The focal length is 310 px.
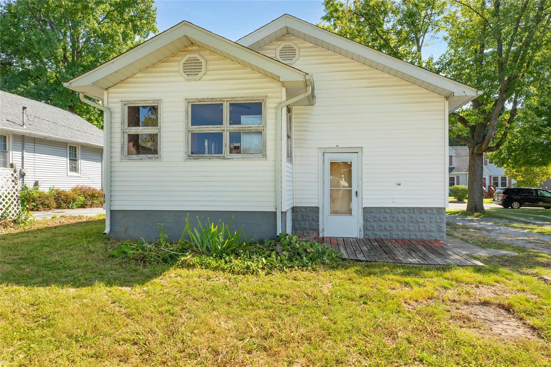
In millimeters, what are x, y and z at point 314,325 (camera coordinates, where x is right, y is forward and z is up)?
(375, 2930, -1358)

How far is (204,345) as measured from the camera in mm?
2590

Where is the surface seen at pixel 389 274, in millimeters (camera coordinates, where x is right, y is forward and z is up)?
(1654, 4430, -1320)

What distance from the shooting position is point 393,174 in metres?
6.95

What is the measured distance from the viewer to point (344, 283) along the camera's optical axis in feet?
13.3

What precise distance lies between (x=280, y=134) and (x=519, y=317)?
4.23 m

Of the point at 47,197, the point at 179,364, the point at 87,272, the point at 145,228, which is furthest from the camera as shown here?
the point at 47,197

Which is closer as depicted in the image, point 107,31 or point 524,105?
point 524,105

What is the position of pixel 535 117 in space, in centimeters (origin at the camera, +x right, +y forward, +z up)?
(1077, 1267, 272)

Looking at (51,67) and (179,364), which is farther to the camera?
(51,67)

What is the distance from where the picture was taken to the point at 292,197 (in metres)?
7.03

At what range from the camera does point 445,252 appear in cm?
580

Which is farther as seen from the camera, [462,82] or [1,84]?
[1,84]

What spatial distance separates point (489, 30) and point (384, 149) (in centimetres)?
955

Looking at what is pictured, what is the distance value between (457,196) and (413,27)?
16.6m

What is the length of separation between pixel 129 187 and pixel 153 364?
450 cm

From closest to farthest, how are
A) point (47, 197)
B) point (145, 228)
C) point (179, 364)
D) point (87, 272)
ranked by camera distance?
point (179, 364) < point (87, 272) < point (145, 228) < point (47, 197)

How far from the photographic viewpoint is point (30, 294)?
3.52 metres

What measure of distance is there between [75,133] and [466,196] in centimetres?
2799

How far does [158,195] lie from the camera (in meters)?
6.09

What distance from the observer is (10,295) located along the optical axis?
351 centimetres

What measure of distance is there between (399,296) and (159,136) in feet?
16.7

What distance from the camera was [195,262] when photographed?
4.74 m
